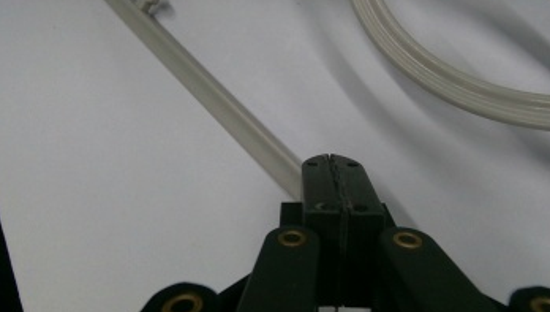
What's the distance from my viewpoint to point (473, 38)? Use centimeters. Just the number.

13

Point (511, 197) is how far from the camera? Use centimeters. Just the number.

11

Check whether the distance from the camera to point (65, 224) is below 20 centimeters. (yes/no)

Yes

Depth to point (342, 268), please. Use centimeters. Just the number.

7

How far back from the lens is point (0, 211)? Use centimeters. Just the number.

14

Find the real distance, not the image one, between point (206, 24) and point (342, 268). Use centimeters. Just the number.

13

